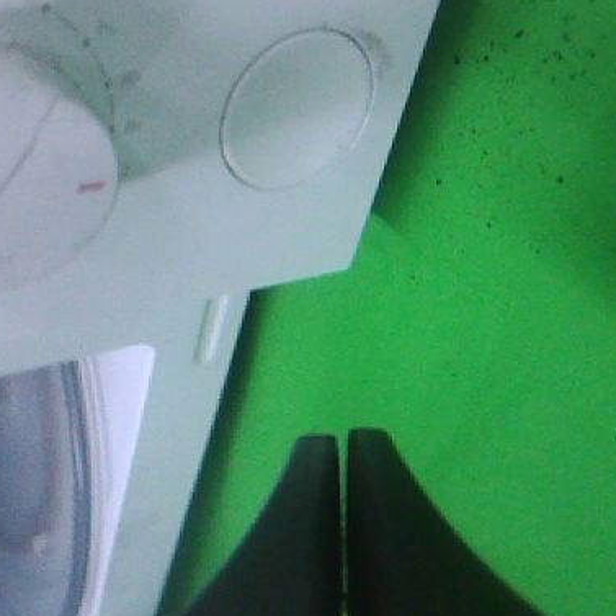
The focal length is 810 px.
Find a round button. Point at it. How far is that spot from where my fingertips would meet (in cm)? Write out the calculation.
Where the fingertips would meet: at (324, 492), depth ≈ 12.0 cm
Round button: at (301, 98), depth ≈ 15.6 cm
Forward = object depth − fingertip depth = 15.6 − 12.0 = 3.6 cm
Right of the fingertips ≈ -0.4 cm
Down from the fingertips ≈ -6.6 cm
Distance = √(forward² + right² + down²) = √(3.6² + (-0.4)² + (-6.6)²) = 7.5 cm
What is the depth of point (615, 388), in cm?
16.0
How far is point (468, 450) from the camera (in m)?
0.194
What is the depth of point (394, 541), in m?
0.087
